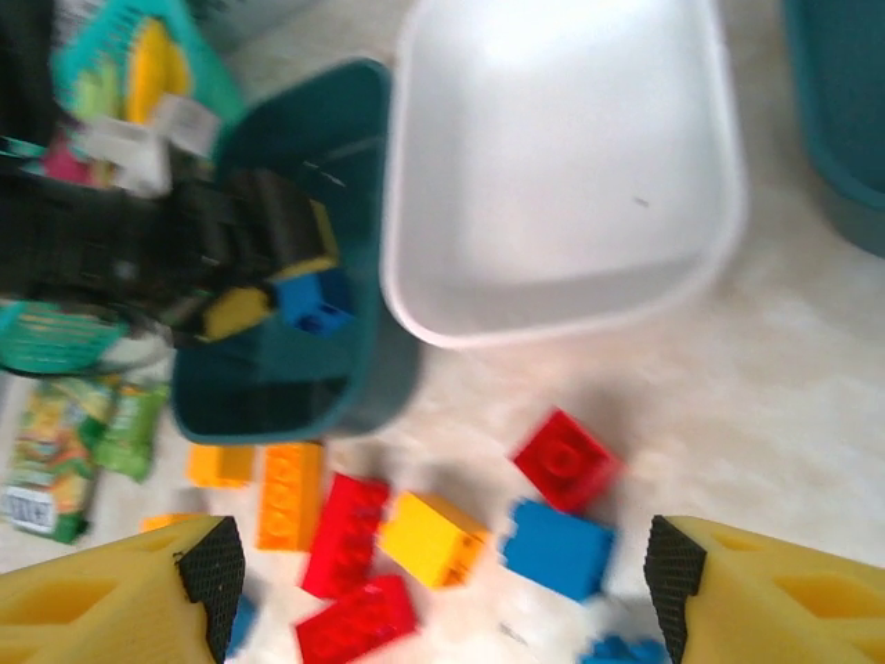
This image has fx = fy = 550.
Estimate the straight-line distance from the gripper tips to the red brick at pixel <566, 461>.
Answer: 148 mm
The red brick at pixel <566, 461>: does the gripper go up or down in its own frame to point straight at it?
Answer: down
